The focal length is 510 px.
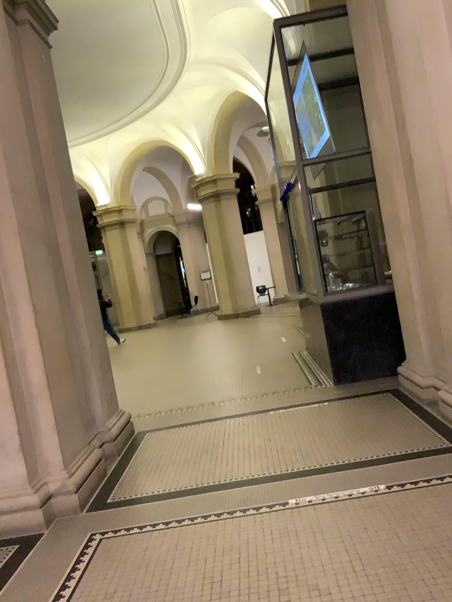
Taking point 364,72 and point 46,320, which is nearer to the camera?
point 46,320

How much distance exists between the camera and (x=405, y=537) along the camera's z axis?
99.8 inches

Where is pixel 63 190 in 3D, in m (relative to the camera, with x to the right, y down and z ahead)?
(-1.52, -1.04, 4.79)

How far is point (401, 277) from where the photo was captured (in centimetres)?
476

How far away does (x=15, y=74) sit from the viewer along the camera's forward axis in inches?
153

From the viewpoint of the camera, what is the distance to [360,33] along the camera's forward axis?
174 inches

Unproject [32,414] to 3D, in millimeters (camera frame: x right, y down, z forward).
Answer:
(-1335, 782, 3545)

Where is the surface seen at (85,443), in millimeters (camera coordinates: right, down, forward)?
(-1139, 1153, 4172)

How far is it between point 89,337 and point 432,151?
3.24 metres

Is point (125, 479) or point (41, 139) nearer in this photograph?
point (125, 479)

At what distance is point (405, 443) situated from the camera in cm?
369

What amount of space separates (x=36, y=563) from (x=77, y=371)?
5.56 feet

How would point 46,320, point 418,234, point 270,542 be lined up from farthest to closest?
point 418,234 > point 46,320 > point 270,542

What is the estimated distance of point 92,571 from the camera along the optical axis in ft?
8.97

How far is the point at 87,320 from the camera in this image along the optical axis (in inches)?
187

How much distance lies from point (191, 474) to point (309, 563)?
1.55m

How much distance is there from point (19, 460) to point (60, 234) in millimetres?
1947

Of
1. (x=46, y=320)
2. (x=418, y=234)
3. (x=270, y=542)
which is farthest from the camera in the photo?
(x=418, y=234)

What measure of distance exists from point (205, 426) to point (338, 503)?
2.13 metres

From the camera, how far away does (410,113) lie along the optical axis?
376 centimetres

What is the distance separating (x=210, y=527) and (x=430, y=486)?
1294mm

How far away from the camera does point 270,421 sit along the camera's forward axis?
4.78 m
